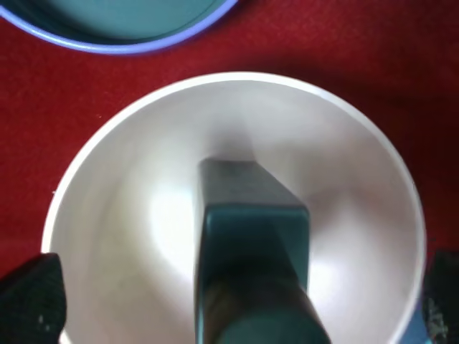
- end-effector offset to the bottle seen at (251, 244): Right by 2 mm, up by 3 mm, forward by 14 mm.
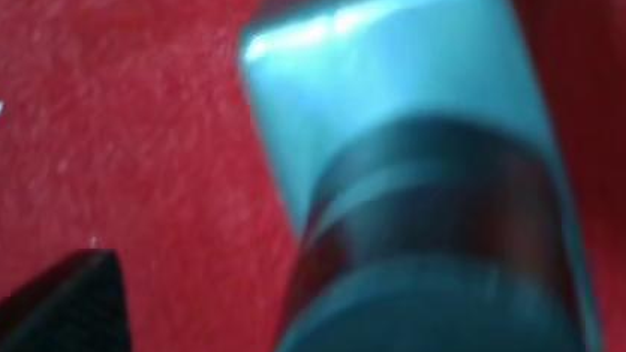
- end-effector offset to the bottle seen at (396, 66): Left by 10 mm, up by 36 mm, back by 3 mm.
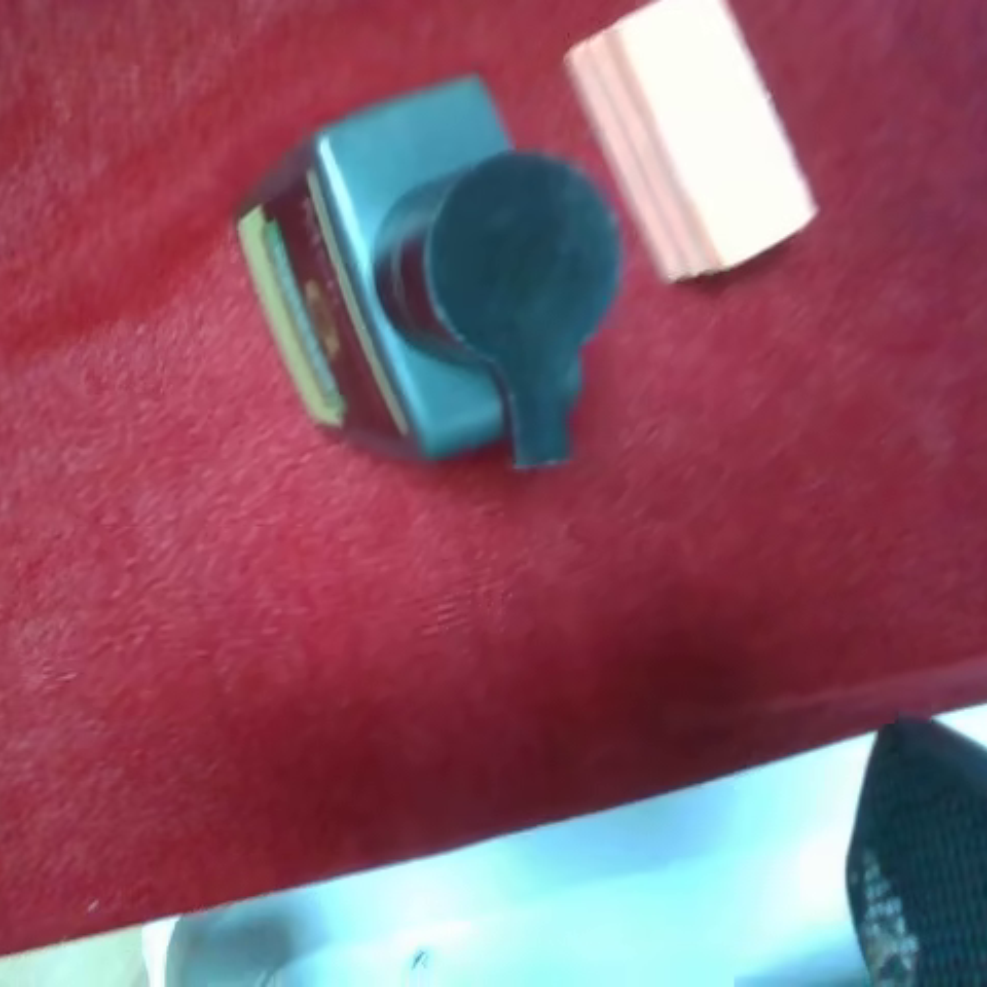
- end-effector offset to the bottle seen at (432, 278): Right by 9 mm, up by 34 mm, forward by 80 mm.
